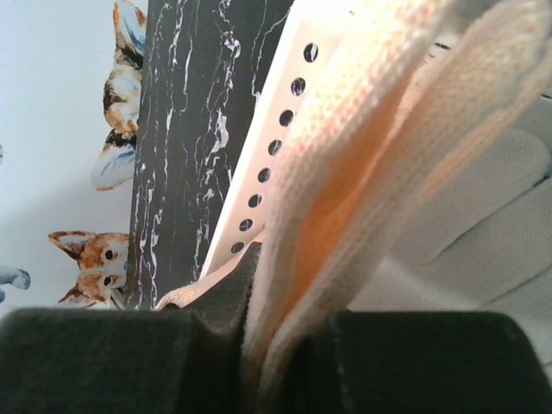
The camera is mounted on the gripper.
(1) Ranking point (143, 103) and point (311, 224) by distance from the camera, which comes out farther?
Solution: point (143, 103)
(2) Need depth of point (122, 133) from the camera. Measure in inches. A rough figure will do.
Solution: roughly 22 in
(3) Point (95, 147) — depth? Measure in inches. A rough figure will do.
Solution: roughly 21 in
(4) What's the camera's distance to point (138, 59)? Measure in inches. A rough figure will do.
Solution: roughly 21 in
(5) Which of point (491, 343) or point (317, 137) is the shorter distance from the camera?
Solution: point (491, 343)
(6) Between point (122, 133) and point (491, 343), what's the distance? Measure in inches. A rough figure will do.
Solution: roughly 24 in
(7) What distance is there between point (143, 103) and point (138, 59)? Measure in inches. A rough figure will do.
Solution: roughly 4 in
